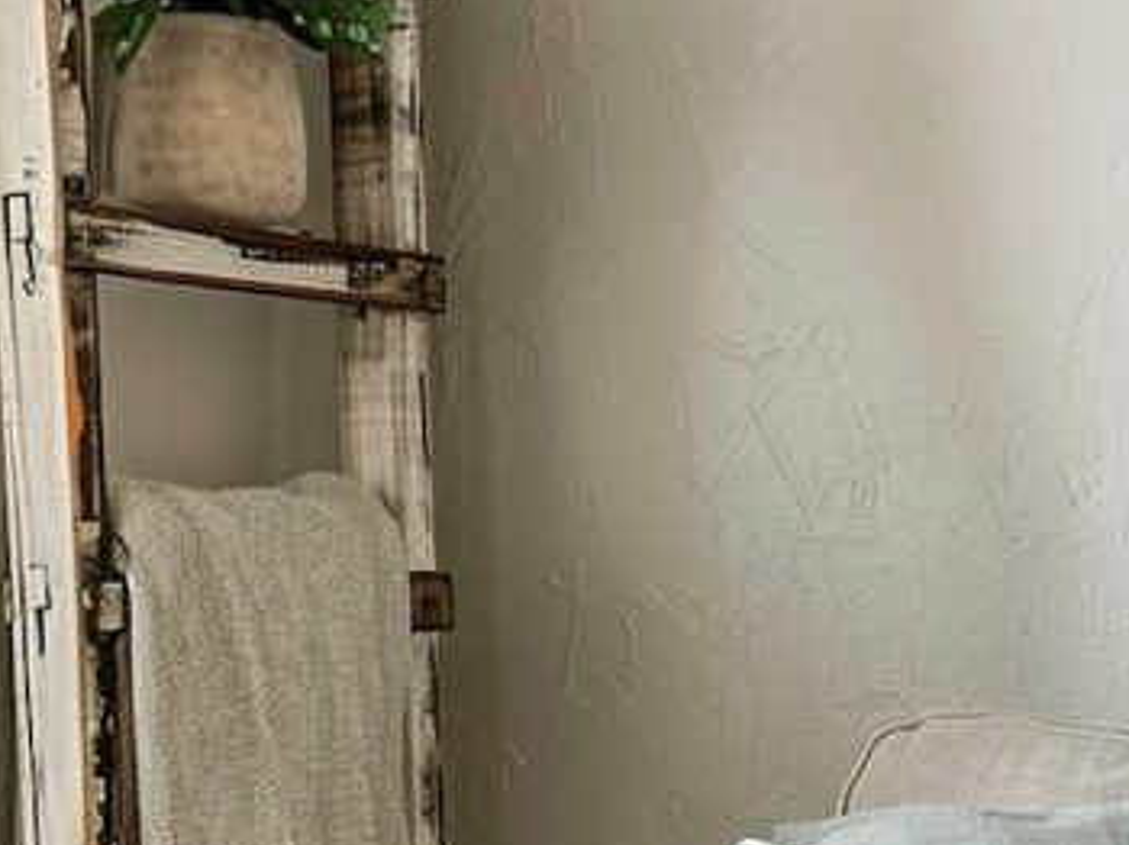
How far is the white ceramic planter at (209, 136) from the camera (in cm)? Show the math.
Endpoints: (207, 15), (207, 230)
Physical size ≈ 17.2 cm
Size in the image = 230 − 15 = 215 px
Focal length ≈ 3220 px
Depth = focal length × physical size ÷ size in the image = 3220 × 17.2 ÷ 215 = 257.6 cm
